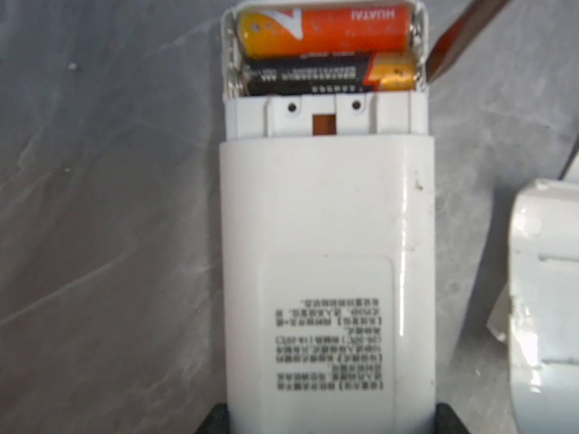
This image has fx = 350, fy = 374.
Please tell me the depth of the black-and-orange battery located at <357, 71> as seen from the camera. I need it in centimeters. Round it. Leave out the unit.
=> 9
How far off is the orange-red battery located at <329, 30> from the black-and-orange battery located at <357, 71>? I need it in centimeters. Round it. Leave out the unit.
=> 1
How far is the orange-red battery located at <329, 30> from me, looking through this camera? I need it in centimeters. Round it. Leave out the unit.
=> 9
